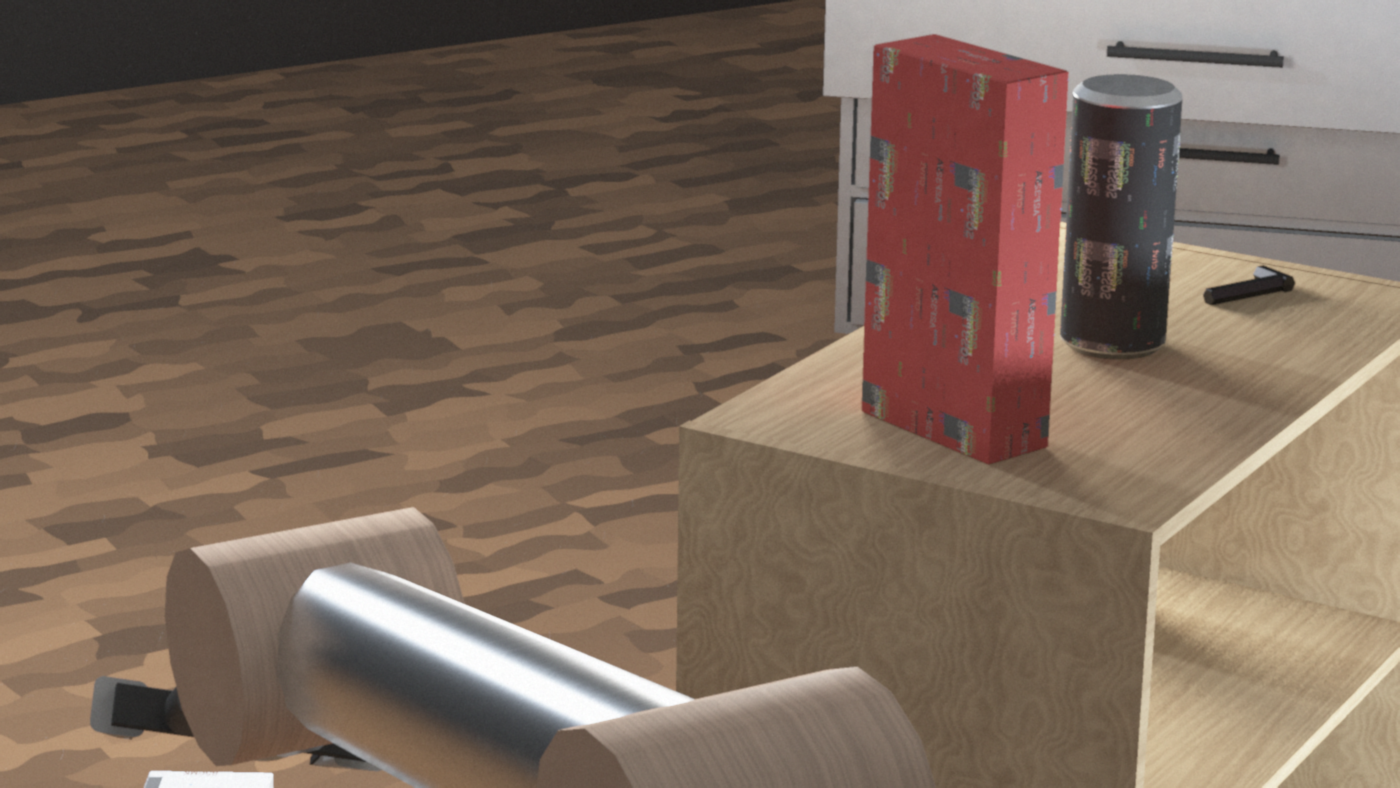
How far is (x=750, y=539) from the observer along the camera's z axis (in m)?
1.447

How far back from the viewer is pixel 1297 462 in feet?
5.665

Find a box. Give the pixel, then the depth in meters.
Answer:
(963, 244), 1.391 meters

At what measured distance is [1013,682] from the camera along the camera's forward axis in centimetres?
139.3

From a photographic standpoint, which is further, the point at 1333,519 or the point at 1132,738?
the point at 1333,519

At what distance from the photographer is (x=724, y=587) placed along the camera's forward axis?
146.2 cm

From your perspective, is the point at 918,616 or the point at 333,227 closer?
the point at 918,616

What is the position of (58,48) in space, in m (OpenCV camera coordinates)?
(-0.882, -0.475, 4.295)

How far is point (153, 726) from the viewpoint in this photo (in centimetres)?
159.2

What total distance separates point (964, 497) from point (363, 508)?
1581 mm

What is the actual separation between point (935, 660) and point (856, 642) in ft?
0.133

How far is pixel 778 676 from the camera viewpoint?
4.792 ft

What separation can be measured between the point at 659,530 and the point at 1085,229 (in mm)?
1363

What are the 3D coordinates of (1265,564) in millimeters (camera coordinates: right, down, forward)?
(318, 96, 1755)

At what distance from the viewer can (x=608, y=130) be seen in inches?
164.98

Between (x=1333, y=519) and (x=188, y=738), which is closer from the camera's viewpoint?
(x=1333, y=519)

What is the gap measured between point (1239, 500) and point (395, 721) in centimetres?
62.4

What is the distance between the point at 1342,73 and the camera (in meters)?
2.960
